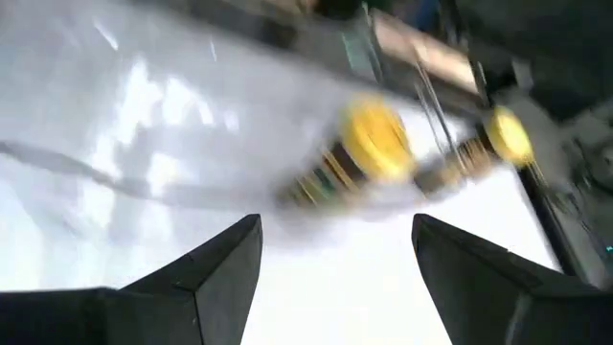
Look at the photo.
Operator: Forward gap along the tool axis between gripper tips and the yellow lid at [374, 135]?
Robot: Approx. 7.4 cm.
Operator: Is the yellow lid at [374, 135] within 1 cm of the gripper's line of approach? Return a boolean.
Robot: False
